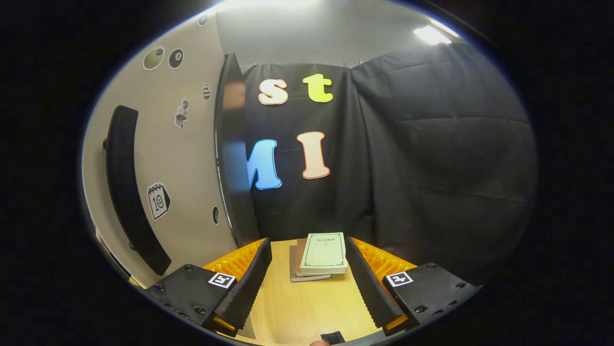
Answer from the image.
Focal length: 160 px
Operator: Estimate how far from the lens the surface at <341, 241> is. Answer in centimeters.
Robot: 55.6 cm
Operator: What's the straight distance from the surface at <257, 271> over to the surface at <357, 110>? Answer in centimeters.
Robot: 95.1 cm
Operator: What is the depth separation between the surface at <197, 118> and the surface at <384, 145>, the farther of the two? Answer in centimeters.
Robot: 51.2 cm
Operator: Which object, the surface at <257, 271> or the surface at <357, 110>, has more distance to the camera?
Robot: the surface at <357, 110>
Operator: Estimate the camera's range to the surface at <256, 95>. Answer in centimeters.
Robot: 76.0 cm
Operator: the depth at the surface at <289, 183>? Answer in centimeters.
Robot: 82.4 cm
